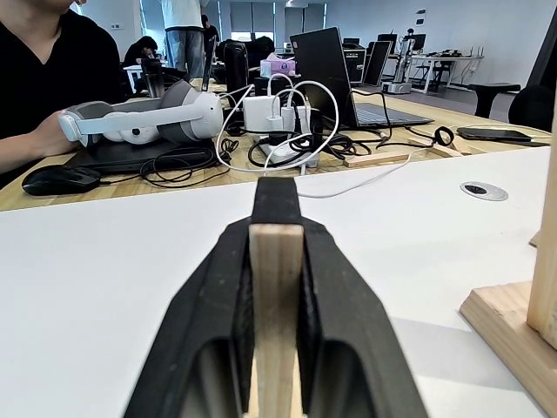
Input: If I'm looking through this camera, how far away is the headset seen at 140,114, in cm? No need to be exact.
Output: approximately 46 centimeters
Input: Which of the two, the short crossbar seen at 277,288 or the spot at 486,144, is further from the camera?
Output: the spot at 486,144
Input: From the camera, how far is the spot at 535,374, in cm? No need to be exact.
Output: approximately 15 centimeters
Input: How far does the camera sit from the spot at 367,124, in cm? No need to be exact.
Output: approximately 71 centimeters
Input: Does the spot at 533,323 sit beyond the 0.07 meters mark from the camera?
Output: yes
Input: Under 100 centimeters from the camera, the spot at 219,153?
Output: yes
